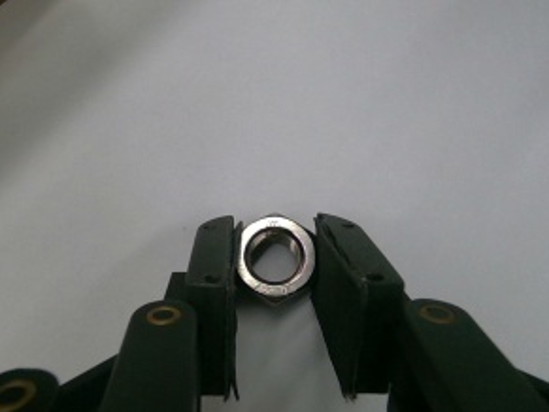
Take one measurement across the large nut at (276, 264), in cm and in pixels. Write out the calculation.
Real size ≈ 2.0 cm
Edges: (276, 216), (276, 303)
Size in pixels = 303 - 216 = 87 px
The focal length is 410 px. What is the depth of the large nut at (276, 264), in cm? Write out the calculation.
Distance from the camera = focal length × real size / size in pixels = 410 × 2.0 / 87 = 9.4 cm
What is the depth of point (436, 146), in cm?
12.1
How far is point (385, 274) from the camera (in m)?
0.070
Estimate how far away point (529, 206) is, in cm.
11.4
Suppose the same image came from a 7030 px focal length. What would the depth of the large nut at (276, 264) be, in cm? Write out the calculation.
Distance from the camera = focal length × real size / size in pixels = 7030 × 2.0 / 87 = 161.6 cm
